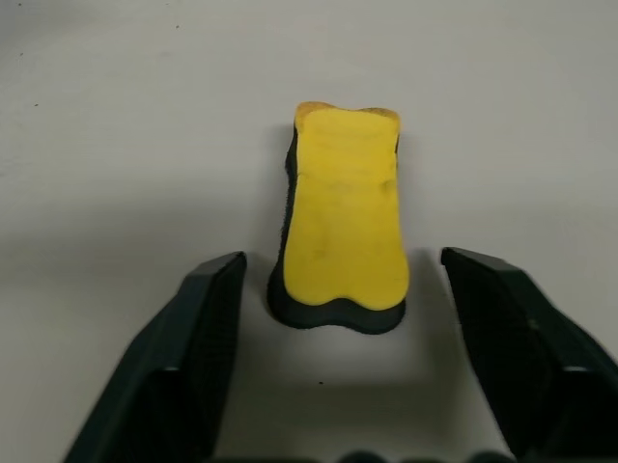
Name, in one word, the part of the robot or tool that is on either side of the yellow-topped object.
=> Gripper
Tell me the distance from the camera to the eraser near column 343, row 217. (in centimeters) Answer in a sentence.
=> The camera is 10.0 cm from the eraser near column 343, row 217.
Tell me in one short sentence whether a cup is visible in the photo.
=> No, there is no cup visible.
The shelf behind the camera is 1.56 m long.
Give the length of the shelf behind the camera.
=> 1.56 m
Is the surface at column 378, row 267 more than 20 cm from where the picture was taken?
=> nope
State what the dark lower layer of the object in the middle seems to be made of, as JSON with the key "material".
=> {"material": "foam or felt"}
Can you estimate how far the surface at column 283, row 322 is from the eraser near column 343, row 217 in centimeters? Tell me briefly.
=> About 3.2 cm apart.
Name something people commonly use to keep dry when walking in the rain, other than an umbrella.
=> A raincoat
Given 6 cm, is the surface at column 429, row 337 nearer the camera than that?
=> nope
